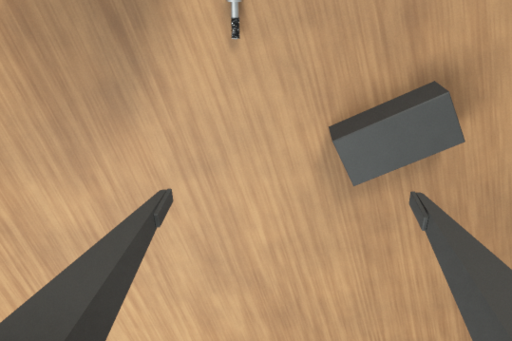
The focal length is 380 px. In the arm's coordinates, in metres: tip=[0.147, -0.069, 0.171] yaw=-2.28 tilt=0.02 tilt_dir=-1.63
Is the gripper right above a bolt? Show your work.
Bolt: at (235, 10)
Where the gripper would land: (289, 83)
Error right in the image ≈ -0.035 m
Error up in the image ≈ 0.049 m
Image right, in the arm's axes = (cos(yaw), sin(yaw)) = (cos(-2.28), sin(-2.28)) = (-0.651, -0.759)
Image up, in the arm's axes = (-sin(yaw), cos(yaw)) = (0.759, -0.651)
Move = error right * image right + error up * image up = -0.035 * (-0.651, -0.759) + 0.049 * (0.759, -0.651) = (0.060, -0.005) m
Target = tip + move = (0.147, -0.069) + (0.060, -0.005) = (0.207, -0.074) m
Distance to move = sqrt(0.060^2 + (-0.005)^2) = 0.060 m
Lined up (within 0.02 m)? 0.060 >= 0.02, so no
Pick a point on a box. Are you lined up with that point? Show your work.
Box: at (397, 133)
Where the gripper would land: (289, 83)
Error right in the image ≈ 0.072 m
Error up in the image ≈ -0.025 m
Image right, in the arm's axes = (cos(yaw), sin(yaw)) = (cos(-2.28), sin(-2.28)) = (-0.651, -0.759)
Image up, in the arm's axes = (-sin(yaw), cos(yaw)) = (0.759, -0.651)
Move = error right * image right + error up * image up = 0.072 * (-0.651, -0.759) + (-0.025) * (0.759, -0.651) = (-0.066, -0.038) m
Target = tip + move = (0.147, -0.069) + (-0.066, -0.038) = (0.081, -0.107) m
Distance to move = sqrt((-0.066)^2 + (-0.038)^2) = 0.076 m
Lined up (within 0.02 m)? 0.076 >= 0.02, so no
